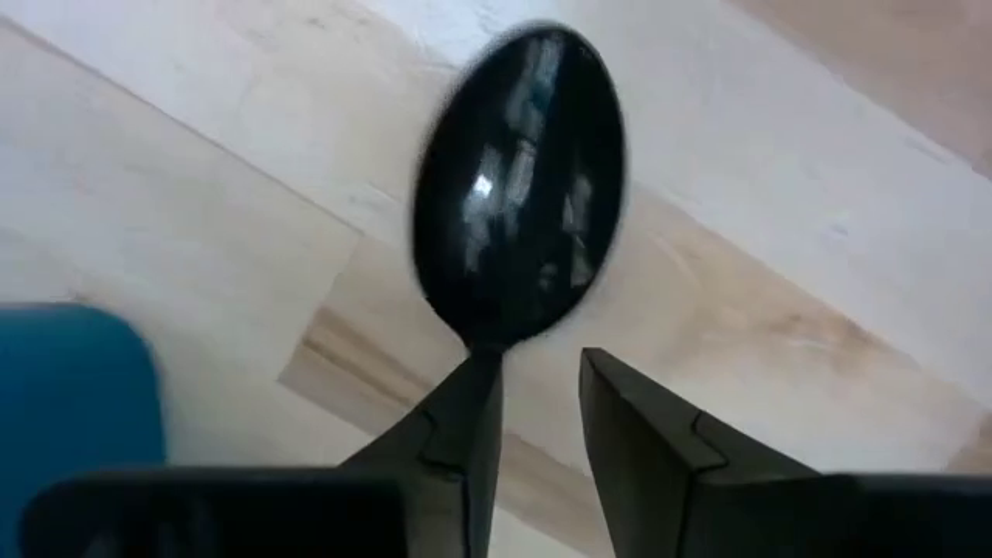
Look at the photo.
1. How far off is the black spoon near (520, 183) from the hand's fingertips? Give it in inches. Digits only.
1.5
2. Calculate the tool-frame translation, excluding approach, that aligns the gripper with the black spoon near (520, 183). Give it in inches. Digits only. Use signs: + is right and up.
[-0.2, 1.5]
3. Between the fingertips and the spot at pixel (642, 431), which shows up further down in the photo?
the spot at pixel (642, 431)
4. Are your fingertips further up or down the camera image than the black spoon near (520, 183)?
down
